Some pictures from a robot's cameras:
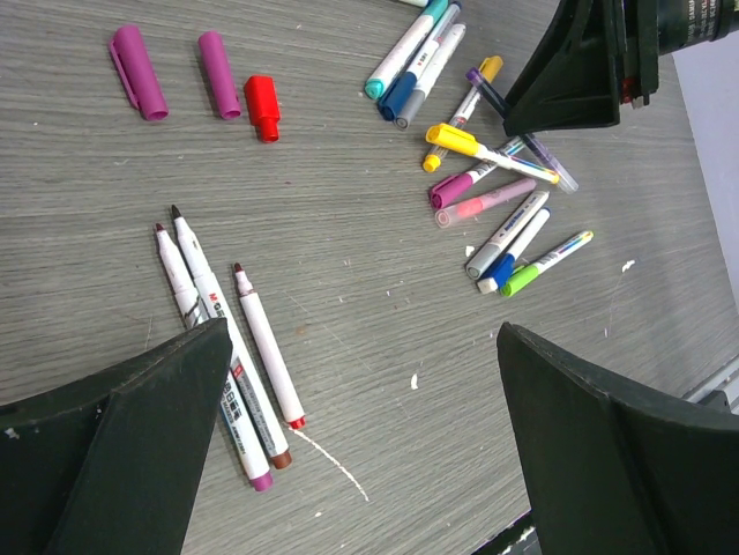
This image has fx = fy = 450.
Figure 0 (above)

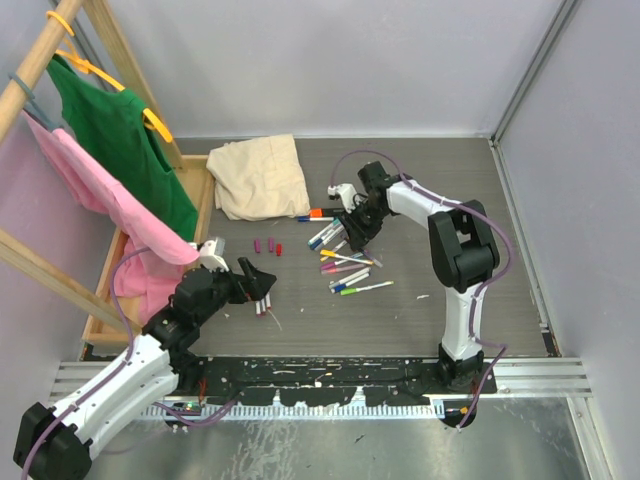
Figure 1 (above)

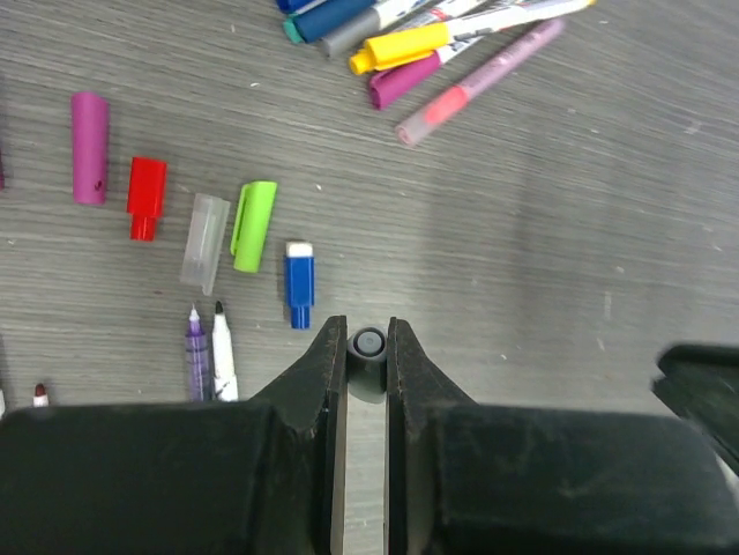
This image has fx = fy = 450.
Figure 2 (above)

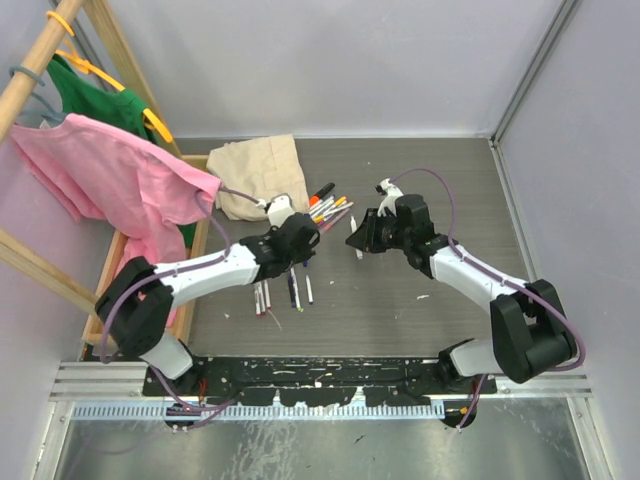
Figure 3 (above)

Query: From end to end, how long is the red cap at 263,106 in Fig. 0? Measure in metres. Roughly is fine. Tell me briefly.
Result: Probably 0.04 m.
